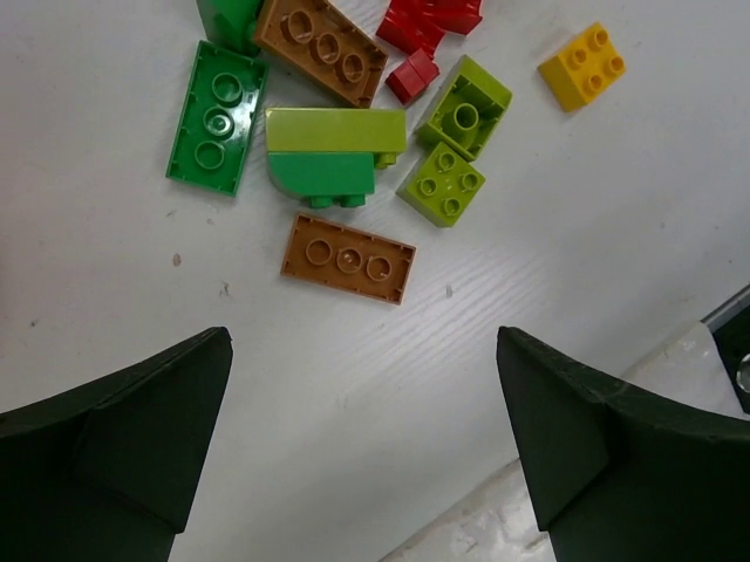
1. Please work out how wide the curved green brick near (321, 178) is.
1 in.
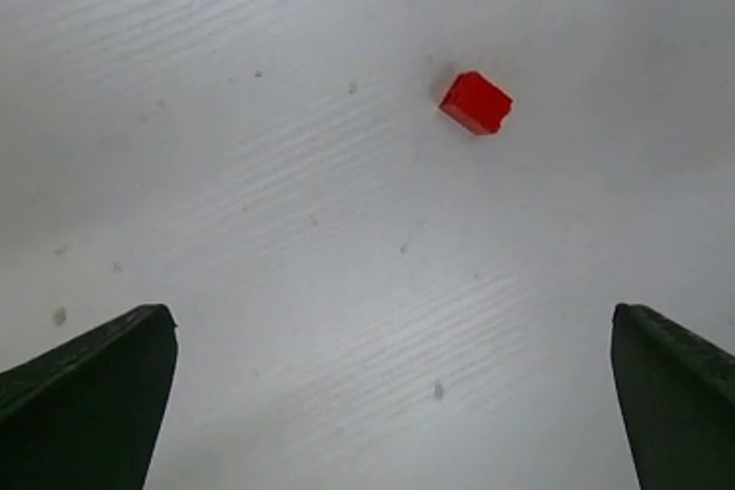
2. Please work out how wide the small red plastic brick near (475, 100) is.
1 in.
